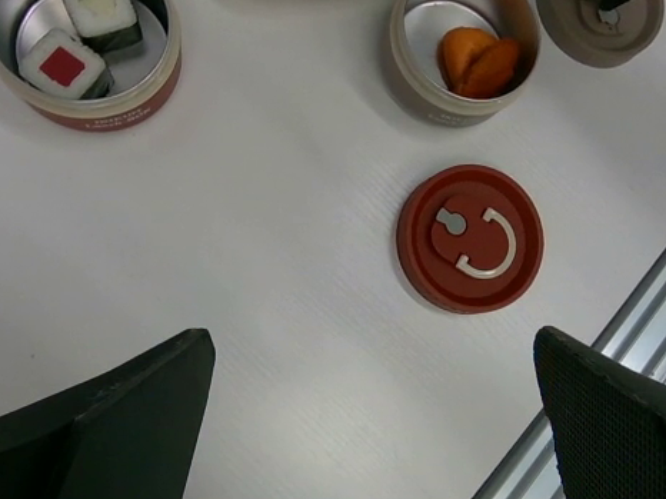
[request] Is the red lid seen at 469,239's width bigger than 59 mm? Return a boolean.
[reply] True
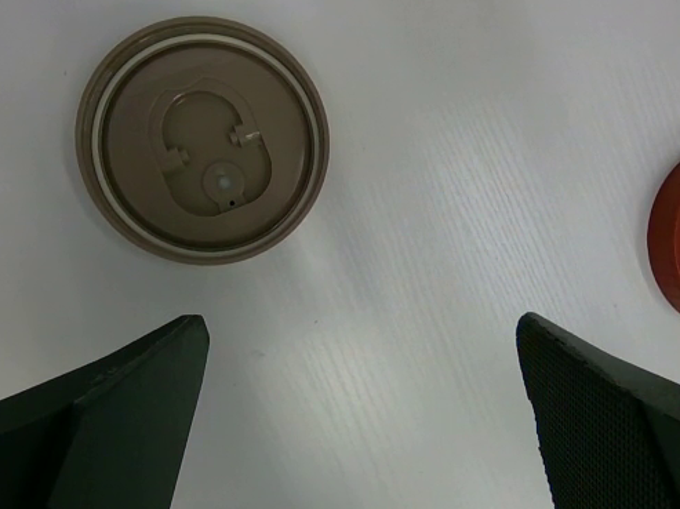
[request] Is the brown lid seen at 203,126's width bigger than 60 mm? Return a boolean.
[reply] True
